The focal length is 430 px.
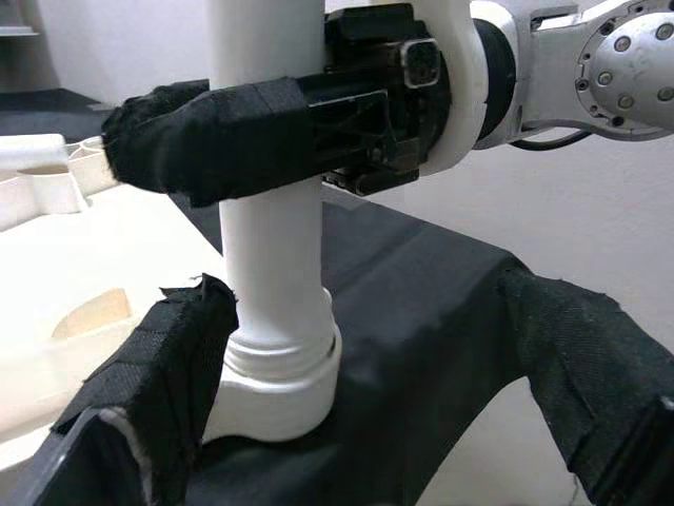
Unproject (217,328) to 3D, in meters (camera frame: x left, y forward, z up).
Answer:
(0.026, 0.090, -0.016)

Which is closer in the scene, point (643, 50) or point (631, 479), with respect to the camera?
point (631, 479)

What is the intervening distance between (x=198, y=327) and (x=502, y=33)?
15.9cm

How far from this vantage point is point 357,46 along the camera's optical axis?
0.115 metres

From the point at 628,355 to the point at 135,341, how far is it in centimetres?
8.1

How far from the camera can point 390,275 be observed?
0.349 metres

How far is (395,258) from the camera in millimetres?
371

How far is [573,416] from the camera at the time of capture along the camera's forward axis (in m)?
0.073

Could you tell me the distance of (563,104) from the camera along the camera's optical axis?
178 mm

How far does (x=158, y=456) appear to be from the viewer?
0.067 m

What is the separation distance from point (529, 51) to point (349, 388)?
0.186 m

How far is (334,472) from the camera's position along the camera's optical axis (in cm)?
20.6

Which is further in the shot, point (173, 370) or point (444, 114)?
point (444, 114)

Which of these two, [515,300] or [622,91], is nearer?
[515,300]

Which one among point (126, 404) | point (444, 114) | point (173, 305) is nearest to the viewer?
point (126, 404)

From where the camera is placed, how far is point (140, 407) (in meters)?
0.062

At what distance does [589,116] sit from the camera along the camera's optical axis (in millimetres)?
175

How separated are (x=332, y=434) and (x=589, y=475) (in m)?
0.162

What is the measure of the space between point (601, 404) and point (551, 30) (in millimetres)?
160

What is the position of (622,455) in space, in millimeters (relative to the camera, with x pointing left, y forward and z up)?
(-42, 63, -31)

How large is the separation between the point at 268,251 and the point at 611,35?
155 mm

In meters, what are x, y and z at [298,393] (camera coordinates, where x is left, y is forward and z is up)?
(0.019, 0.200, -0.067)

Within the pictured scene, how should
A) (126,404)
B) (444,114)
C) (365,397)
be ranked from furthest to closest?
1. (365,397)
2. (444,114)
3. (126,404)
